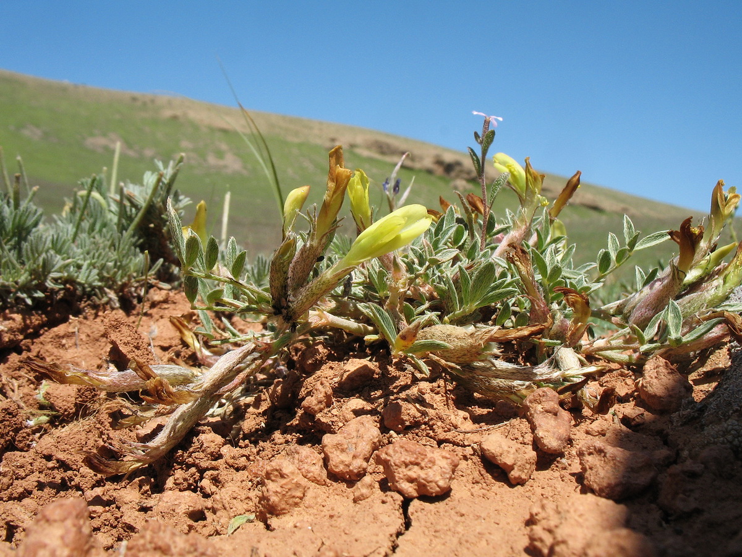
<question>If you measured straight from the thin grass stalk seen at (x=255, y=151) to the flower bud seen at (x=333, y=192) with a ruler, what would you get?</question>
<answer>6.6cm</answer>
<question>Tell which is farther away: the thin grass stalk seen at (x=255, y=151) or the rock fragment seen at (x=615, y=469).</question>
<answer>the thin grass stalk</answer>
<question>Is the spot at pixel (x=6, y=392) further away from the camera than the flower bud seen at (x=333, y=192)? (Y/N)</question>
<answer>Y</answer>
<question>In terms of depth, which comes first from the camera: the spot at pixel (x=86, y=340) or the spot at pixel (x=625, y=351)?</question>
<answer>the spot at pixel (x=625, y=351)</answer>
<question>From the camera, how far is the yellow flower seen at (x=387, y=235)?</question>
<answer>15.2cm</answer>
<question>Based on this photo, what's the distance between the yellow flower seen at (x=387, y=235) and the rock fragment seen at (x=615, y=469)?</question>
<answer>6.5cm</answer>
